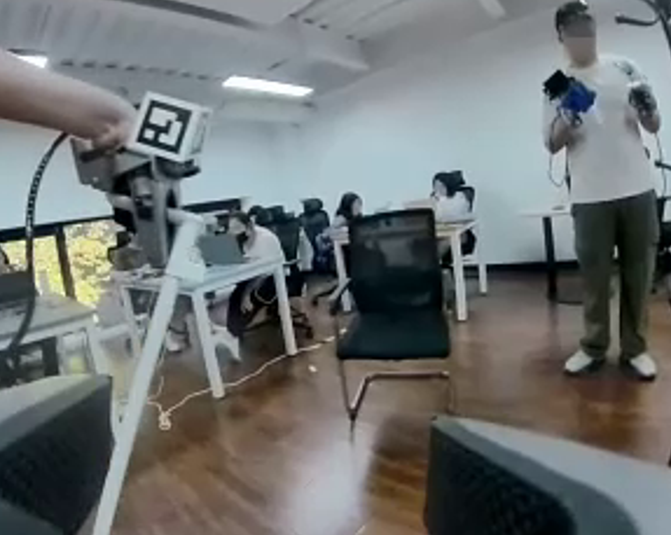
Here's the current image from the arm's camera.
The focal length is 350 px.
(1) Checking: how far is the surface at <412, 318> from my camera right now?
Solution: Around 1783 millimeters.
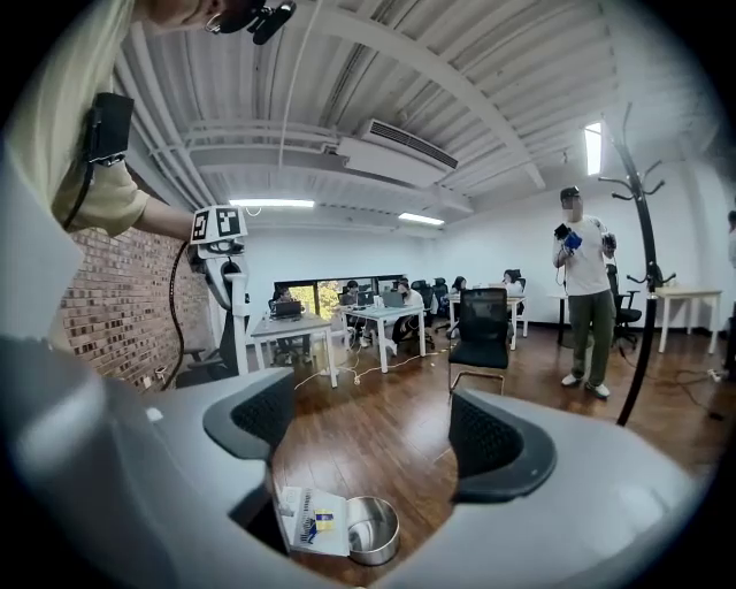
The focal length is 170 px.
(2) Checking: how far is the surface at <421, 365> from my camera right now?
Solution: Around 2118 millimeters.
